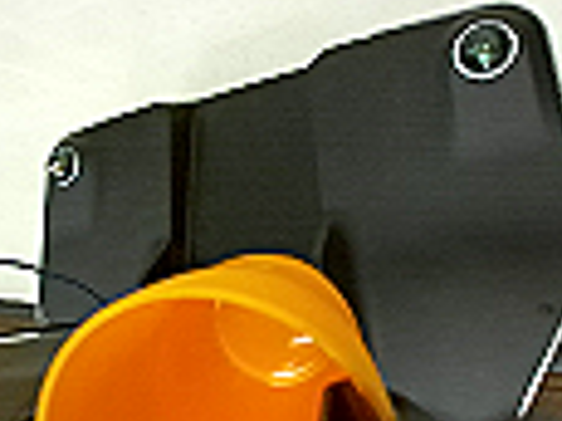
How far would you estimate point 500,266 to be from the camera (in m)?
0.373

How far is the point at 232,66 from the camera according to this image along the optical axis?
0.857m

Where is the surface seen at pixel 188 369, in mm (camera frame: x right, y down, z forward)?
(-32, 55, 154)

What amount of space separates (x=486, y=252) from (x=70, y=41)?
3.415 ft

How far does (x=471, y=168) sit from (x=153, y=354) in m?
0.341

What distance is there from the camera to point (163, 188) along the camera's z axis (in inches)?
21.59

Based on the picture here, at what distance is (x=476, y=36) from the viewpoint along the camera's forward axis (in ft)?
1.310

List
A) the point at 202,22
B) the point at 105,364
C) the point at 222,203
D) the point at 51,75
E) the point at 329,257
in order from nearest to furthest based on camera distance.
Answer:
the point at 105,364
the point at 329,257
the point at 222,203
the point at 202,22
the point at 51,75

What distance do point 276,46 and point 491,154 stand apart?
1.767ft

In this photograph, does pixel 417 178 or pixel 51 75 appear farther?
pixel 51 75

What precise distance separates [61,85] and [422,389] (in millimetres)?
1029

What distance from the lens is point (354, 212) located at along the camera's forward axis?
1.409 ft

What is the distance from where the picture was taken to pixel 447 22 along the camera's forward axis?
420 millimetres

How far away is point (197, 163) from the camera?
22.89 inches

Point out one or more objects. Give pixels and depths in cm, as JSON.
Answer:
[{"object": "orange cup", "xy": [207, 364], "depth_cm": 16.0}]

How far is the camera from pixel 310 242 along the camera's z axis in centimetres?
47.5

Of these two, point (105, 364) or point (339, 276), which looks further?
point (339, 276)

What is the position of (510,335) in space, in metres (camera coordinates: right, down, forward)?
(0.190, 0.103, 0.361)
